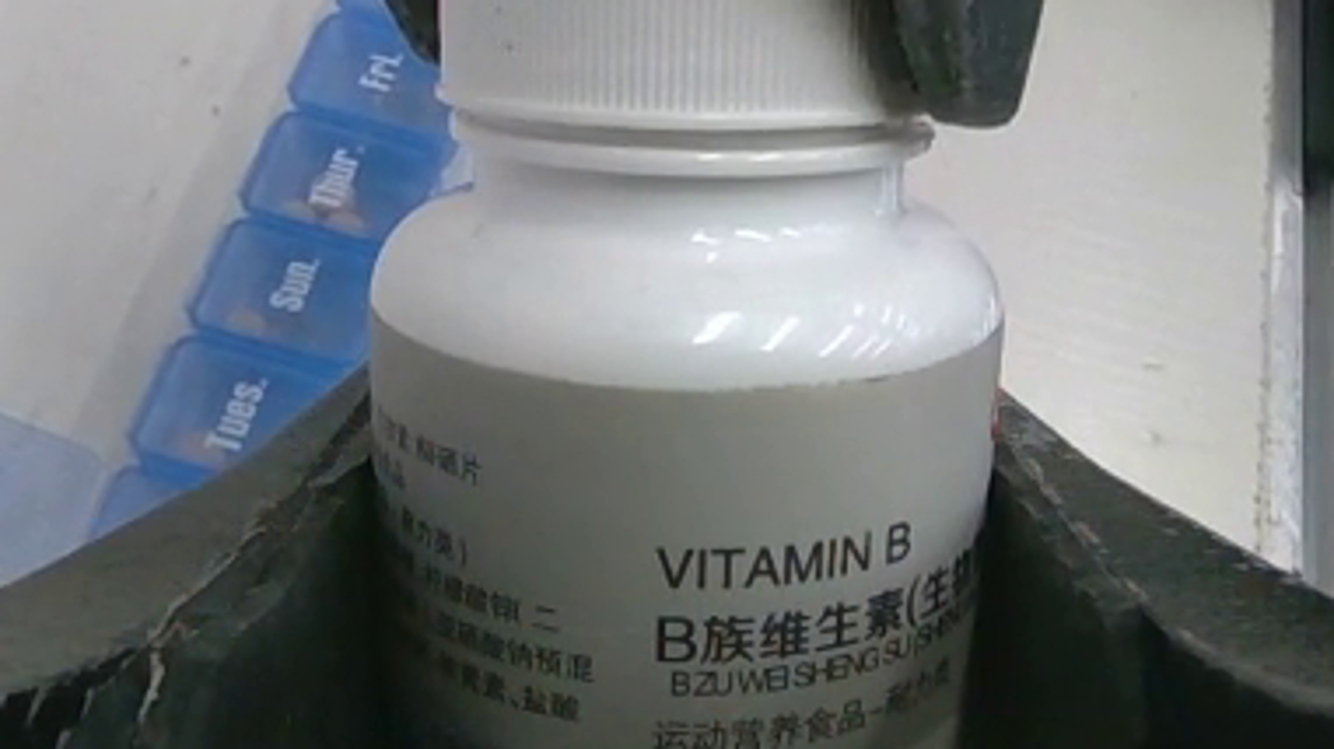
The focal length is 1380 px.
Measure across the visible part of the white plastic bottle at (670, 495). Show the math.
Real size ~ 4.4 cm
Opposite edges: (386, 495), (982, 495)
Apparent size = 982 - 386 = 596 px
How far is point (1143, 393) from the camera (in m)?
0.322
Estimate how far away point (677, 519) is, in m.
0.089
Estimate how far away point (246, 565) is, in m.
0.089
